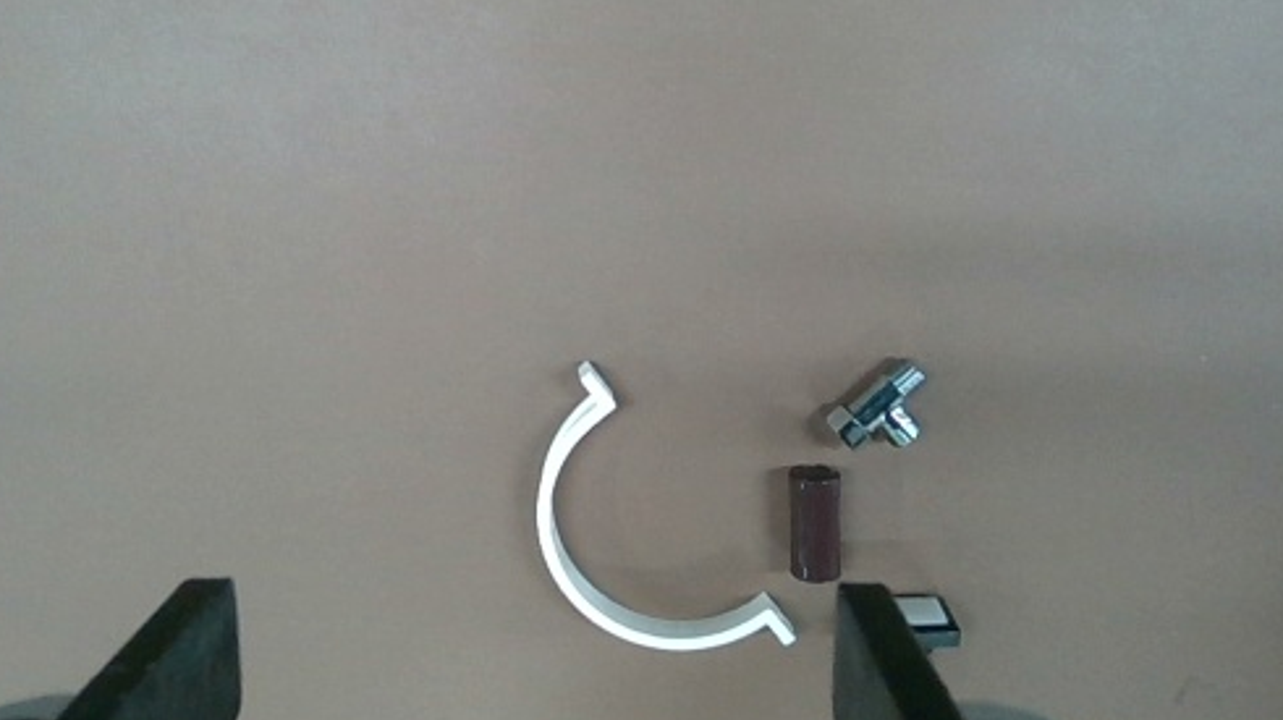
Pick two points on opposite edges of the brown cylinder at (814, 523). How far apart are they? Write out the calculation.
Real size ≈ 6.7 cm
Edges: (814, 467), (814, 582)
Size in the image = 582 - 467 = 115 px
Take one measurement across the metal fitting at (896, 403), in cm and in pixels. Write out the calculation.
Real size ≈ 5.8 cm
Edges: (849, 446), (925, 378)
Size in the image = √((925 - 849)² + (446 - 378)²) = 102 px
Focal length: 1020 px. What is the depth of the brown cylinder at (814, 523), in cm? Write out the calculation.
Depth = focal length × real size / size in the image = 1020 × 6.7 / 115 = 59.4 cm
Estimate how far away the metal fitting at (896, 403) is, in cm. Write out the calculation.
Depth = focal length × real size / size in the image = 1020 × 5.8 / 102 = 58.0 cm
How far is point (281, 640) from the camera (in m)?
0.609
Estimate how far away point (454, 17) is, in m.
0.566
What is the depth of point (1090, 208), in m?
0.575
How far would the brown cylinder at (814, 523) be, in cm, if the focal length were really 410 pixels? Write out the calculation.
Depth = focal length × real size / size in the image = 410 × 6.7 / 115 = 23.9 cm
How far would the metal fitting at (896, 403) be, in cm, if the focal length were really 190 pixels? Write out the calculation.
Depth = focal length × real size / size in the image = 190 × 5.8 / 102 = 10.8 cm
